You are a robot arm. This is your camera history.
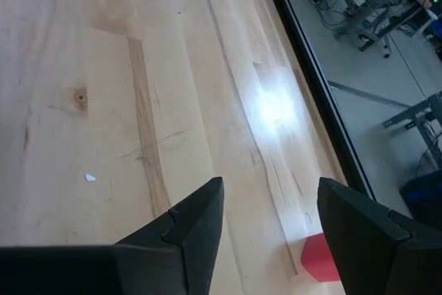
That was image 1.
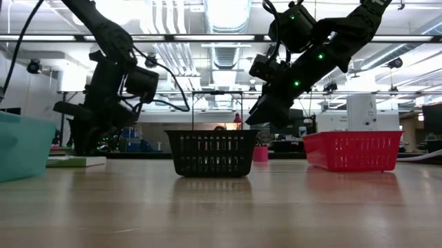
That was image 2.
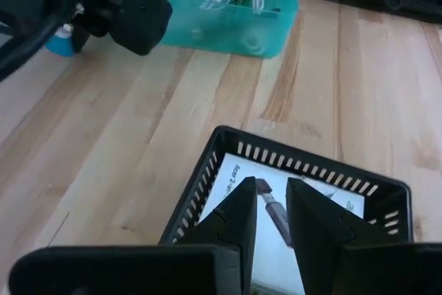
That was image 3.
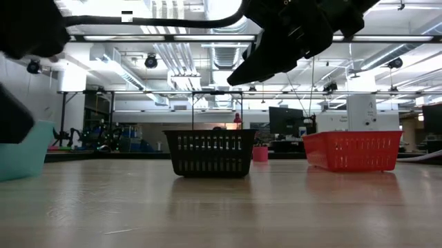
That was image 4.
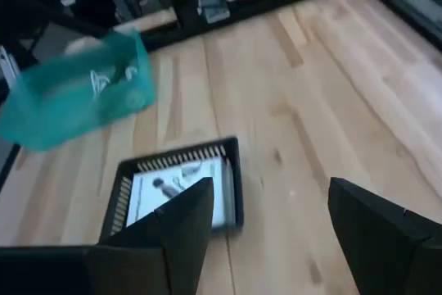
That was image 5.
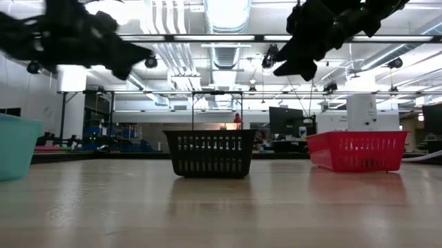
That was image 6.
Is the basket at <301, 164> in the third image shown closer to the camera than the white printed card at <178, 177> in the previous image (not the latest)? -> yep
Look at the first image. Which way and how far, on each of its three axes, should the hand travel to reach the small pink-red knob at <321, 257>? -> right by 4.7 cm, down by 10.6 cm and forward by 7.5 cm
